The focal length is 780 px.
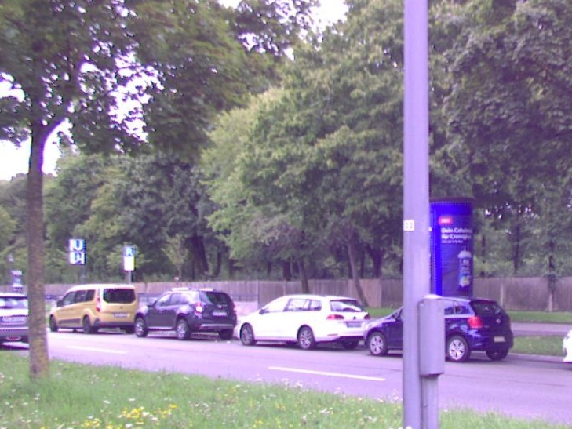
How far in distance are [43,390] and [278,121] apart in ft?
71.7

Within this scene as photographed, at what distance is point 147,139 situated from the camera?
9.87m

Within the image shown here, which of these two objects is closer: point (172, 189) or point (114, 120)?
point (114, 120)

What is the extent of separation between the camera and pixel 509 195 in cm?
2852

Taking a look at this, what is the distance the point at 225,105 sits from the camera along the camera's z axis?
29.4ft

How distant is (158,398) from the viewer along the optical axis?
880cm

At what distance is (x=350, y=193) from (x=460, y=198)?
12.3 feet

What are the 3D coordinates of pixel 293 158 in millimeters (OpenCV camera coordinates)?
(332, -1865, 27817)

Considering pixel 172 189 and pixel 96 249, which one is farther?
pixel 96 249

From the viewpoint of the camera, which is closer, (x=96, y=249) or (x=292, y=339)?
(x=292, y=339)

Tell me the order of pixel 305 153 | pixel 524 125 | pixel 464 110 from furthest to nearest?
pixel 305 153 → pixel 464 110 → pixel 524 125

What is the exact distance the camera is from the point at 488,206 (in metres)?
33.3

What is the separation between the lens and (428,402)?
9.92 metres

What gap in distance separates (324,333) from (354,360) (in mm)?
2735

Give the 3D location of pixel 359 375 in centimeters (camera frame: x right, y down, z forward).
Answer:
(131, 278, 1386)

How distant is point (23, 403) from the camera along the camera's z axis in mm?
8654

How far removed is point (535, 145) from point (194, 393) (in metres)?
11.7

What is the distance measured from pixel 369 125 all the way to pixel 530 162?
9.24 meters

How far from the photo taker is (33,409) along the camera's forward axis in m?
8.30

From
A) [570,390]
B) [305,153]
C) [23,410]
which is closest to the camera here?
[23,410]

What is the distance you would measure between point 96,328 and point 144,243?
42.5 metres

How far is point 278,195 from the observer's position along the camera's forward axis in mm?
29307

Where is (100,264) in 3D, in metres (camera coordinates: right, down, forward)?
(-17.29, 4.83, 80.58)
